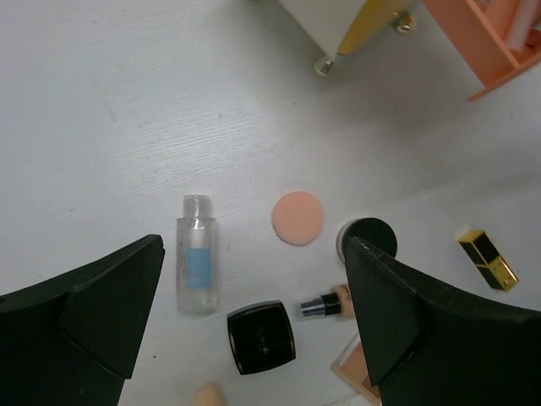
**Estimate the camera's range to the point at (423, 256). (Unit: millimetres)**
Approx. 398 millimeters

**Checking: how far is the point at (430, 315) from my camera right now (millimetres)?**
Approx. 72 millimeters

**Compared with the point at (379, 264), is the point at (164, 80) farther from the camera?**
Yes

